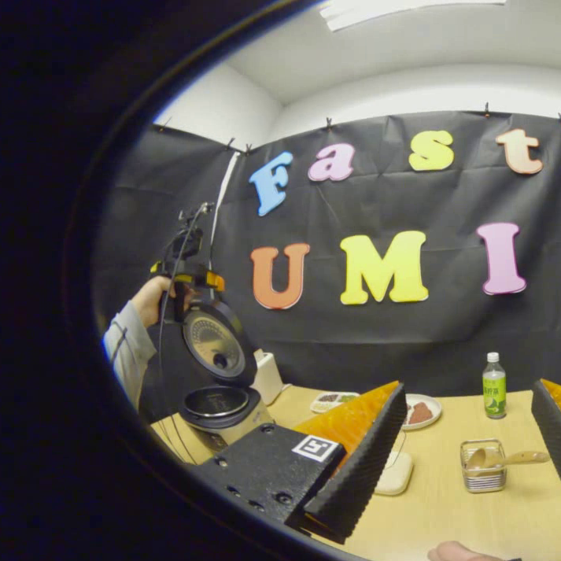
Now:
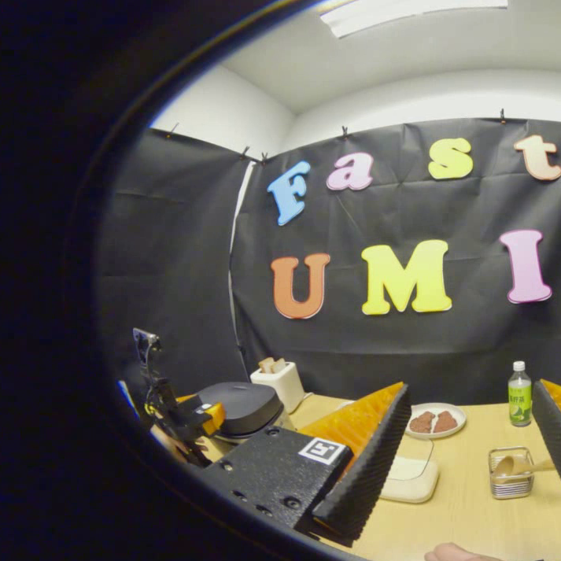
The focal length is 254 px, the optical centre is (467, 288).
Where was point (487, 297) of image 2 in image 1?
[463, 288]
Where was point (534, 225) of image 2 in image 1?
[512, 218]
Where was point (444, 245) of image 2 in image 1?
[421, 236]
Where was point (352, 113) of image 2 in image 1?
[338, 105]
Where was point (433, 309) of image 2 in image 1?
[410, 299]
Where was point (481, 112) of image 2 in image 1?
[466, 106]
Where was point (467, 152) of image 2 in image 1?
[449, 144]
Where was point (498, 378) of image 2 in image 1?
[472, 369]
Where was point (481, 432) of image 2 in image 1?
[455, 424]
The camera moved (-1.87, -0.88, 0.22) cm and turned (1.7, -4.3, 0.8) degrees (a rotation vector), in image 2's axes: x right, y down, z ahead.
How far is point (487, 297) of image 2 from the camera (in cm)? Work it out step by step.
In image 1: (463, 288)
Lens distortion: small
Without the rotation = (463, 288) rotated by (-1.7, 4.3, -0.8) degrees = (482, 295)
Disparity in x = 482 - 487 = -5 px, too small to triangulate
Depth by eye ≈ 95.6 cm
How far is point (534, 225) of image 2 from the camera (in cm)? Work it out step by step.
In image 1: (512, 218)
Lens distortion: too large to triangulate
Depth by eye ≈ 94.9 cm
